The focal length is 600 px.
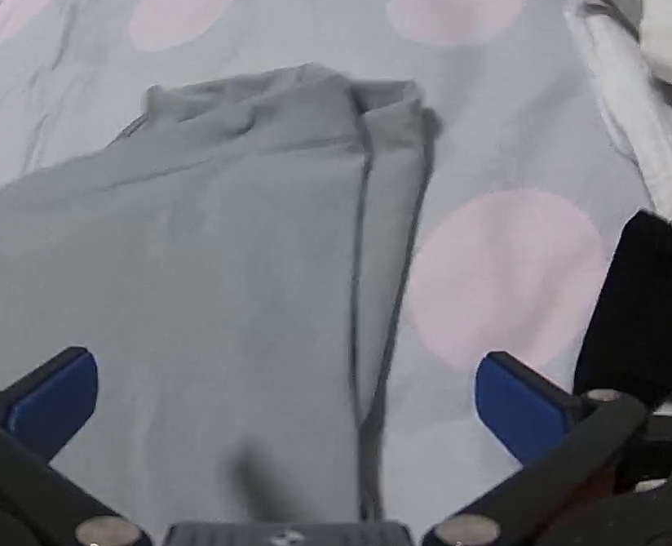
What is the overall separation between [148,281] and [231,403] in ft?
0.223

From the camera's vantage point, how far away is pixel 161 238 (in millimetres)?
254

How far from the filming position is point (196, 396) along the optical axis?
219 mm

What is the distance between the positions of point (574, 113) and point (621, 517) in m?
0.195

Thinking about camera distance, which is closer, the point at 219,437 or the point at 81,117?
the point at 219,437

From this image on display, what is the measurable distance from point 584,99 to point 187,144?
0.176 m

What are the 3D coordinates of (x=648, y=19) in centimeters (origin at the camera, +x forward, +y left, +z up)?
(18.9, -11.7, 8.9)

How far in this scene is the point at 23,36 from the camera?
1.215 feet

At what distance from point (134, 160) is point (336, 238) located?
116 millimetres

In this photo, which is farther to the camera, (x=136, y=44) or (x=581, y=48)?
(x=136, y=44)

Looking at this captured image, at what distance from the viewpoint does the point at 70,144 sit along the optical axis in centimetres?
30.0

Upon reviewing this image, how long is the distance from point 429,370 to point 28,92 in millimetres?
297

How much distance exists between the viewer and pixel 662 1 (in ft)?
0.608

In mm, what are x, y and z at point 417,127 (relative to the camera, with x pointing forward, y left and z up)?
(239, -33, 58)

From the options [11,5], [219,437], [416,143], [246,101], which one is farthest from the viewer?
[11,5]

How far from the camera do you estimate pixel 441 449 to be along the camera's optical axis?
0.616ft

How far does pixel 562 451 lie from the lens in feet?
0.251

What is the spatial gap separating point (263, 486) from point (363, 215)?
10.6cm

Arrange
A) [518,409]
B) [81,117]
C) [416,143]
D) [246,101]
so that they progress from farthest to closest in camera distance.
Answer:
1. [81,117]
2. [246,101]
3. [416,143]
4. [518,409]

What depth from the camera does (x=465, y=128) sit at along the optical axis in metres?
0.234

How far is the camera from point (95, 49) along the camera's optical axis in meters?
0.333

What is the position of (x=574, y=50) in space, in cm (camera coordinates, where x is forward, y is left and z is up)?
(23.4, -10.3, 9.2)

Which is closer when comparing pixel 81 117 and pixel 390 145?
pixel 390 145
